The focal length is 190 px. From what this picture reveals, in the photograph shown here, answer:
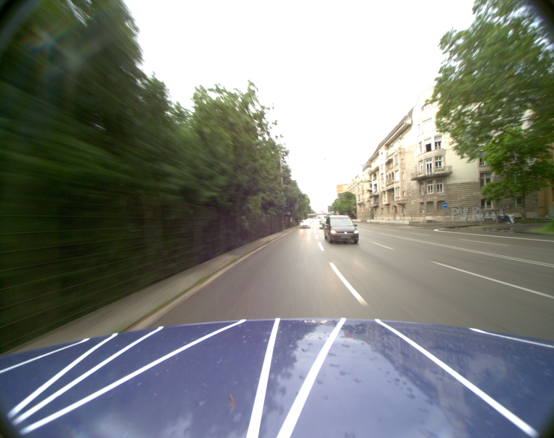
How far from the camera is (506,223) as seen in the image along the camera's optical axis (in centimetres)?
2538

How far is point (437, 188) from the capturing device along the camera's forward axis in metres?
31.0

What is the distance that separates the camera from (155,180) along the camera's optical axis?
3.78 m

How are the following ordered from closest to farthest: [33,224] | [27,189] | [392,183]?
[27,189] → [33,224] → [392,183]

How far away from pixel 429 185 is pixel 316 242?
29.4 m

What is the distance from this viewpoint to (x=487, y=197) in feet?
95.0

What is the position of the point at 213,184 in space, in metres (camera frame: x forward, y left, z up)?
(6.72, 2.23, 1.27)

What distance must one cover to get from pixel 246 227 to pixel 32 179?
10.1 metres

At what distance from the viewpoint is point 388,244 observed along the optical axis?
1211cm

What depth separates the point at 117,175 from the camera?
10.5ft

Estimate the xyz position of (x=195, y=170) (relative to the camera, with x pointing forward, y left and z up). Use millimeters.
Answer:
(5332, 2277, 1394)

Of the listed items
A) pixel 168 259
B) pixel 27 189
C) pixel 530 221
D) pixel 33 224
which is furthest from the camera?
pixel 530 221

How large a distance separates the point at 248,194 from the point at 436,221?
3404 centimetres

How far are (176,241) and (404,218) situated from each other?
4417cm

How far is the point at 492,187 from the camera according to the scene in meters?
26.7

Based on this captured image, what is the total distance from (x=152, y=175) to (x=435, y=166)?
1545 inches

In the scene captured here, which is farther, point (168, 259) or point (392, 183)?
point (392, 183)

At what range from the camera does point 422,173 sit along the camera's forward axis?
32523 mm

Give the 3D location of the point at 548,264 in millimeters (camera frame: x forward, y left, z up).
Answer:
(6408, -8915, -1408)

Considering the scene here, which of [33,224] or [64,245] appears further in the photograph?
[64,245]

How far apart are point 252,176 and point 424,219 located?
34854 millimetres

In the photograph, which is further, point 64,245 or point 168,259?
point 168,259

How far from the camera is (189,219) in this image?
6.20 meters
